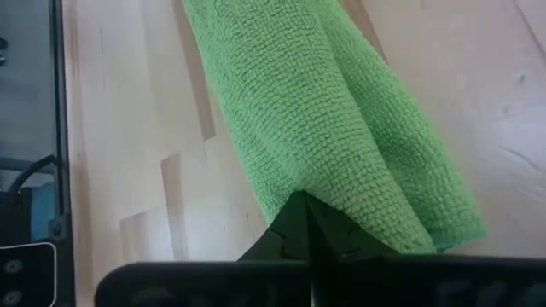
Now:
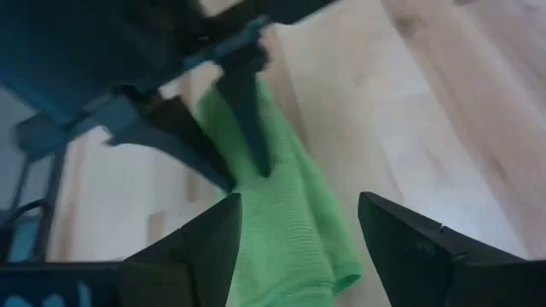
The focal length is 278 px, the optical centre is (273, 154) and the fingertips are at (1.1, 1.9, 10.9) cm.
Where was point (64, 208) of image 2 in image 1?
[74, 160]
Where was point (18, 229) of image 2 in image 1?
[33, 190]
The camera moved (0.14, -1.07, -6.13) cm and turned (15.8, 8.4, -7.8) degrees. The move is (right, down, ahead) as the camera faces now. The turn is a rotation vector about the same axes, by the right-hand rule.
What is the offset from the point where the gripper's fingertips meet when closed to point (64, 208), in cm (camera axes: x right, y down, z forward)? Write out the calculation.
Match in image 1: (74, 160)
Lens distortion: small
With the camera's turn undone = (74, 160) rotated by (-15.8, -8.4, 7.8) degrees = (-8, 210)
Parallax in x = -8 - 64 = -72 px
Pixels from centre = -8 - 273 = -281 px
Depth = (focal length * move right - pixels from centre * move ahead) / parallax = (278 * 0.14 - (-281) * (-6.13)) / (-72) = (38.92 - 1722.53) / (-72) = -1683.61 / (-72) = 23.4 cm
Right of the camera ~ -17.9 cm
Down from the camera ~ 4.6 cm
Offset = (right, down, depth) - fingertips = (-17.9, 4.6, 23.4) - (1.1, 1.9, 10.9) = (-19.0, 2.7, 12.5) cm
If I closed now, would that point be between the fingertips? no
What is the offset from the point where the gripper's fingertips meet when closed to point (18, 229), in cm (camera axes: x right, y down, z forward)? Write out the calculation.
Match in image 1: (33, 190)
Lens distortion: small
With the camera's turn undone = (33, 190) rotated by (-15.8, -8.4, 7.8) degrees = (-79, 241)
Parallax in x = -79 - 18 = -97 px
Pixels from centre = -79 - 273 = -352 px
Depth = (focal length * move right - pixels from centre * move ahead) / parallax = (278 * 0.14 - (-352) * (-6.13)) / (-97) = (38.92 - 2157.76) / (-97) = -2118.84 / (-97) = 21.8 cm
Right of the camera ~ -20.3 cm
Down from the camera ~ 6.0 cm
Offset = (right, down, depth) - fingertips = (-20.3, 6.0, 21.8) - (1.1, 1.9, 10.9) = (-21.4, 4.1, 10.9) cm
If I closed now, would that point be between the fingertips? no
